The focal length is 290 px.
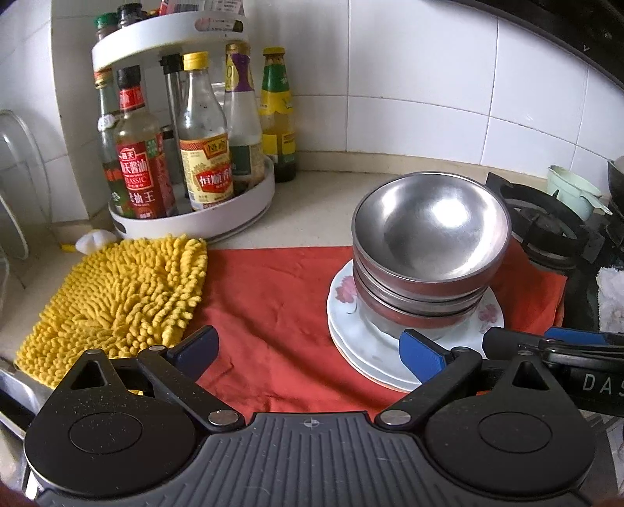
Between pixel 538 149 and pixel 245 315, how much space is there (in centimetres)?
75.5

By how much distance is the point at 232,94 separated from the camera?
33.7cm

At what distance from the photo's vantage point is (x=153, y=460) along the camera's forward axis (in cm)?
4.1

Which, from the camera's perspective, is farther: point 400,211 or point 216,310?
point 216,310

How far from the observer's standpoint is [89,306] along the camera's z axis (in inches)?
10.88

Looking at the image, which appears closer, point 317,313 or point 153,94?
point 317,313

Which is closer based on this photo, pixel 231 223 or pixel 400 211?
pixel 400 211

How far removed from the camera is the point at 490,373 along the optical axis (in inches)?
3.18

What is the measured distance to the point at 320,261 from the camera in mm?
360

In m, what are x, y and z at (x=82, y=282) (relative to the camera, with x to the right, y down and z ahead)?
(-0.314, 0.025, 0.307)

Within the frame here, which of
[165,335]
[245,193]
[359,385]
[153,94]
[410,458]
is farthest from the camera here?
[153,94]

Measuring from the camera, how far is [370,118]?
0.538m

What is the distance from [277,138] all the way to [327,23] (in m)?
0.262

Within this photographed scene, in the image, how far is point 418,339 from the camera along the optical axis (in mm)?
123

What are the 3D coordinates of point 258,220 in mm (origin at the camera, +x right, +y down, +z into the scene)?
(-82, -67, 443)

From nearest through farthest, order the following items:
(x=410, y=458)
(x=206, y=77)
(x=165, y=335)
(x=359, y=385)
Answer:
(x=410, y=458)
(x=359, y=385)
(x=165, y=335)
(x=206, y=77)

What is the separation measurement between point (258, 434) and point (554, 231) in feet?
1.780

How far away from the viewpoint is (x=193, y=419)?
6.0 cm

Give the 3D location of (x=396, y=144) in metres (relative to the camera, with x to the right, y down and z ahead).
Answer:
(0.181, -0.256, 0.569)

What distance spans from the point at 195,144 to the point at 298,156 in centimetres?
31.7

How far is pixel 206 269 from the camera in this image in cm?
34.5

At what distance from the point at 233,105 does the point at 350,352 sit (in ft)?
1.122

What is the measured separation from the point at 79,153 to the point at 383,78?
0.578 metres
